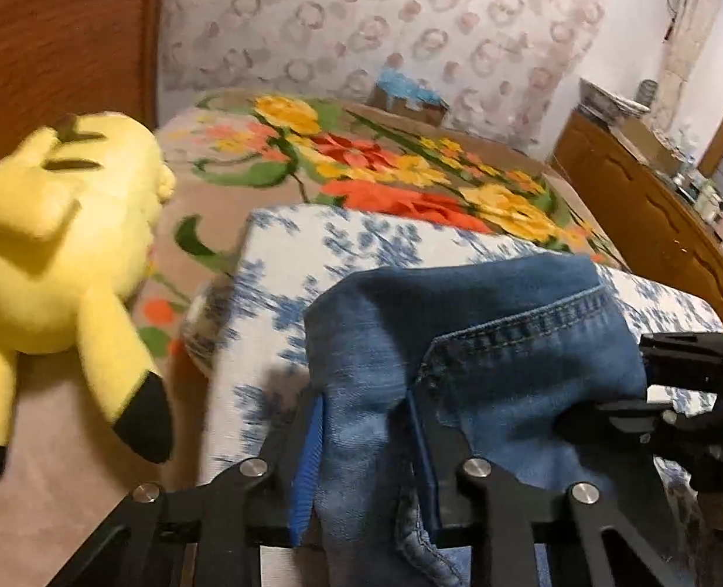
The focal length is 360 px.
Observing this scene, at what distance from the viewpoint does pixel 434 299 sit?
0.386 ft

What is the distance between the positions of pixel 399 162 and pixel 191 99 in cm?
136.7

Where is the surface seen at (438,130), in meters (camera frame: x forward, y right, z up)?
(1.211, 0.278, 0.599)

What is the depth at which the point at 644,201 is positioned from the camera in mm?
1287

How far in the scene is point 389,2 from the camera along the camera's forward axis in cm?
131.8

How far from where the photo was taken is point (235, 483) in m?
0.068

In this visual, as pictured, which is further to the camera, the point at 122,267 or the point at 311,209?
the point at 122,267

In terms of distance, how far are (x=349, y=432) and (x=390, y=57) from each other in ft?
6.202

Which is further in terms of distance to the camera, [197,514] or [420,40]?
[420,40]

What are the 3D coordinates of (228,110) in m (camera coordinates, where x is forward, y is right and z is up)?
(0.887, -0.376, 0.522)

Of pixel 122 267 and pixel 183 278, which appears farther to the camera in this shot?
pixel 183 278

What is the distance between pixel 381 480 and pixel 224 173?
659 mm

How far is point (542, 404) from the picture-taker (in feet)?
0.382

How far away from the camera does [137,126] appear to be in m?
0.427

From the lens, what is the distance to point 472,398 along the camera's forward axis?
0.117 meters

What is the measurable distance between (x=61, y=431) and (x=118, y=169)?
317 mm

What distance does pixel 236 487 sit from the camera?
0.067 meters

